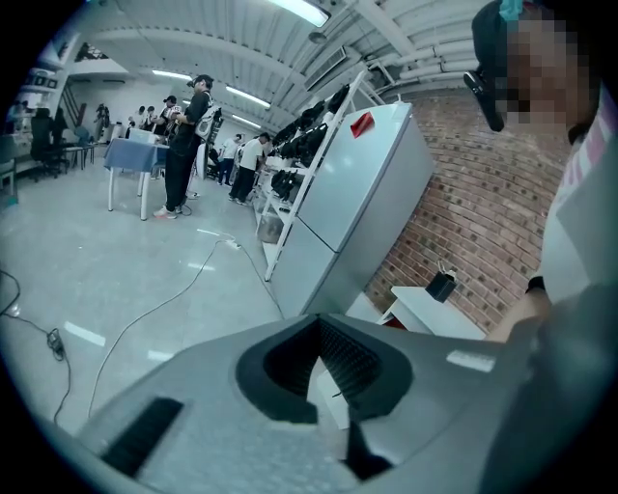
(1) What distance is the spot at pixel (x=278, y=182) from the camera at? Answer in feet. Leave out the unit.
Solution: 4.7
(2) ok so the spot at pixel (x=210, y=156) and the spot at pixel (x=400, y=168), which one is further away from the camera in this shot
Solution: spot at pixel (x=210, y=156)
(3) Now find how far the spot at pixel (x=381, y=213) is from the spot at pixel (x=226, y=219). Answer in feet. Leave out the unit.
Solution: 6.9
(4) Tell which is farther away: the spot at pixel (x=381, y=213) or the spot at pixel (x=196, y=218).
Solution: spot at pixel (x=196, y=218)
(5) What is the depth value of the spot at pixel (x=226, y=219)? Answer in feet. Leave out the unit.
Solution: 6.5
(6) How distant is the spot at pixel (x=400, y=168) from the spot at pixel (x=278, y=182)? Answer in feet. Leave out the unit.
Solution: 3.8
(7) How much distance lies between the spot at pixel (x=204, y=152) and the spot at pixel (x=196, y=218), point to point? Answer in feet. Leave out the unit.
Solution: 2.8
